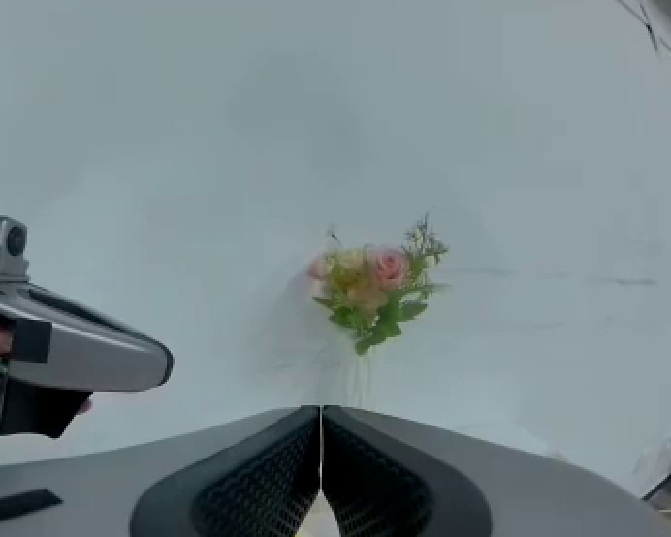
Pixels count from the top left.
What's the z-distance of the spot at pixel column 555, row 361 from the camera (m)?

0.553m

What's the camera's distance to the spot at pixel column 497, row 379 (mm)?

530mm

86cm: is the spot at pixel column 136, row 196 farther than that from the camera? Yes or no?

No

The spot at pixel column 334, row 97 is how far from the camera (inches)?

18.4in

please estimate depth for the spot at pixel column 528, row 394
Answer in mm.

543mm

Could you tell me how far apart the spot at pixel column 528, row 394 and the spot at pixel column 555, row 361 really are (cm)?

9.9cm

